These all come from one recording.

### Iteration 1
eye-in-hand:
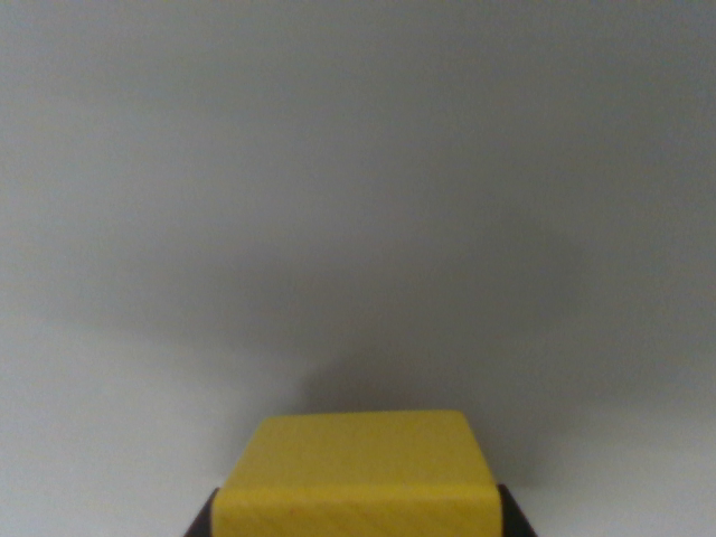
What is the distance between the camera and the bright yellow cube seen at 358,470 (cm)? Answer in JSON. {"result_cm": 11.2}
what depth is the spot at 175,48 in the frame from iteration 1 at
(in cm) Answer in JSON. {"result_cm": 14.6}

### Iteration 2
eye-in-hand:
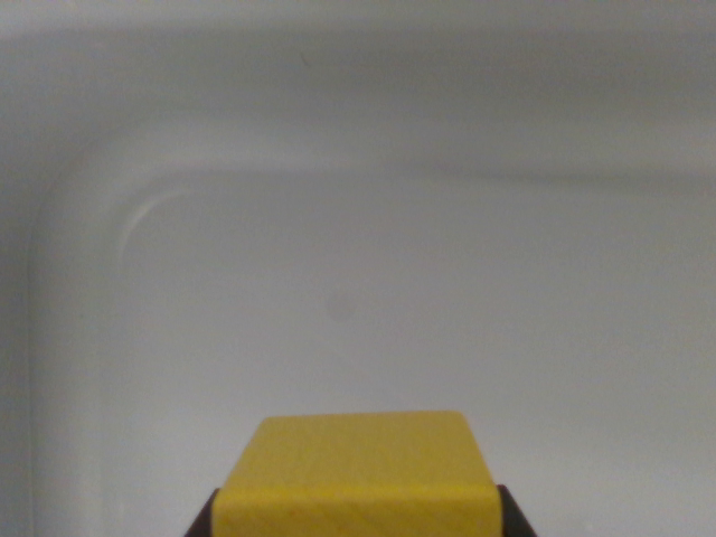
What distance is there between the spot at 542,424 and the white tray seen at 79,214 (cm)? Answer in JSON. {"result_cm": 24.5}
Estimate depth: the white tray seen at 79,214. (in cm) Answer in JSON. {"result_cm": 32.8}
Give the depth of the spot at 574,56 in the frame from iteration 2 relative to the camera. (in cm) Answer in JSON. {"result_cm": 31.5}
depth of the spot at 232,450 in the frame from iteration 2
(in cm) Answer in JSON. {"result_cm": 34.4}

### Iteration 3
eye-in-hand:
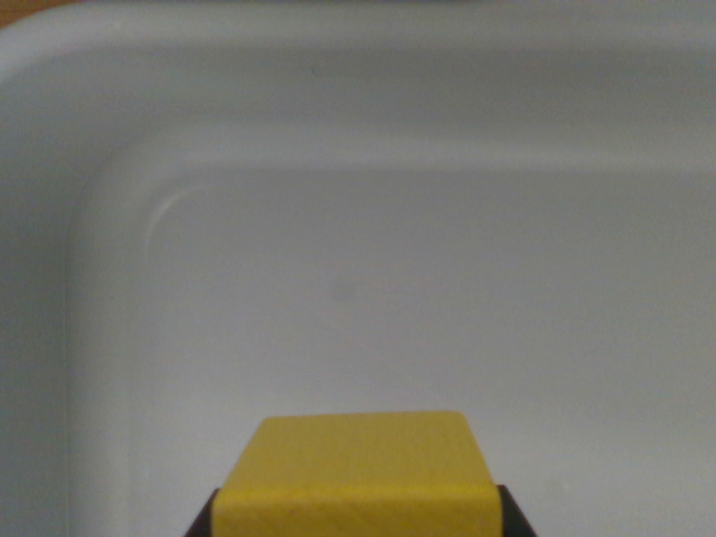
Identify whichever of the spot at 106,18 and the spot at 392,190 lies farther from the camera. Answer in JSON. {"result": "spot at 392,190"}
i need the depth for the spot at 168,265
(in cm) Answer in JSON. {"result_cm": 37.8}
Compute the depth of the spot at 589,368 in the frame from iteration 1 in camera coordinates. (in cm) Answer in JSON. {"result_cm": 15.0}
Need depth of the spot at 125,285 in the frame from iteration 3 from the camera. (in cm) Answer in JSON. {"result_cm": 37.8}
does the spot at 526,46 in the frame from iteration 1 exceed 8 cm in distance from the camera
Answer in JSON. {"result": true}
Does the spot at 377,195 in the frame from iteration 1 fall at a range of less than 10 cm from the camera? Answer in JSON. {"result": false}
